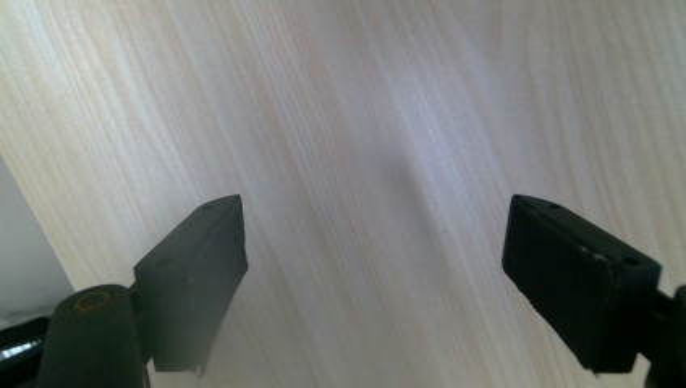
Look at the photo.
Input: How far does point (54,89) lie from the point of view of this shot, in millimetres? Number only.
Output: 168
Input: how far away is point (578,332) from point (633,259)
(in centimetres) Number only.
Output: 2
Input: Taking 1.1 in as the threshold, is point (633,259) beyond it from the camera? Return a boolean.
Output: true
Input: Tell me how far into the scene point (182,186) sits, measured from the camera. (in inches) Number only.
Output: 7
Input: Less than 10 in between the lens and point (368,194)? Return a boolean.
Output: true
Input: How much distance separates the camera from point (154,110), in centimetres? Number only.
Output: 17
